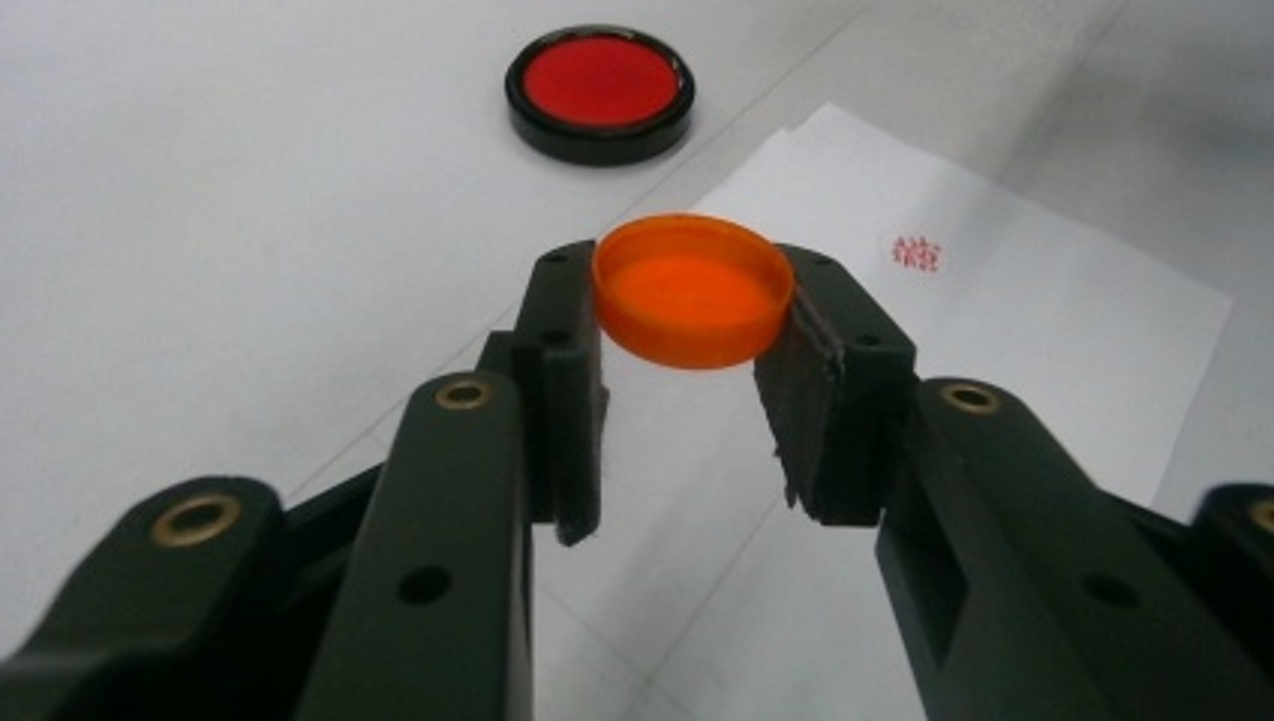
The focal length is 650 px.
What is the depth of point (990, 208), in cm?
22.8
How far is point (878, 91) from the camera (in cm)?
26.3
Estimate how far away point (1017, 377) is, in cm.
18.8
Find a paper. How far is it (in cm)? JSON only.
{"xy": [1038, 307], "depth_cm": 20.3}
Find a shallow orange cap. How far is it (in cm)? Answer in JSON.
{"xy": [692, 277], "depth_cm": 8.4}
